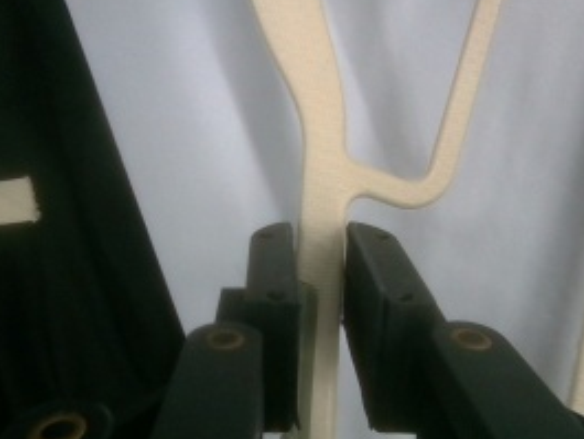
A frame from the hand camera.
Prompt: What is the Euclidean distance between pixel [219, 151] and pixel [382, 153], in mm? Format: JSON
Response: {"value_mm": 51}

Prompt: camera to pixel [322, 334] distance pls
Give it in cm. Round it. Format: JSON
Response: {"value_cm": 10}

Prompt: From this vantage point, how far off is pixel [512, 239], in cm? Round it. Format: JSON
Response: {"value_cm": 14}

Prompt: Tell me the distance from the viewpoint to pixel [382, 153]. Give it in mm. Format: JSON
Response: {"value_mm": 150}

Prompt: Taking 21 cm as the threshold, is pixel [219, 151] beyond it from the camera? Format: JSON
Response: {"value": false}

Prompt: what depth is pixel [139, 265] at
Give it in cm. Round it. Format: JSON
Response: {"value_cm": 22}

